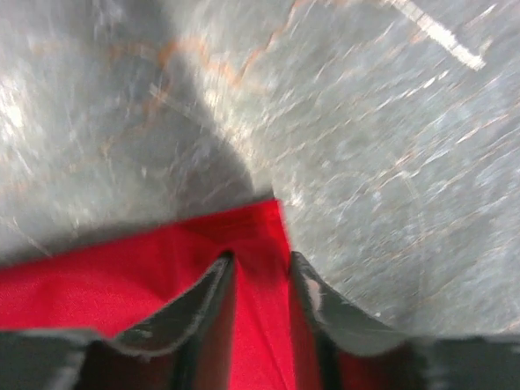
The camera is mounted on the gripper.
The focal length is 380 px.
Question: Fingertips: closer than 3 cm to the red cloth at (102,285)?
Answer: No

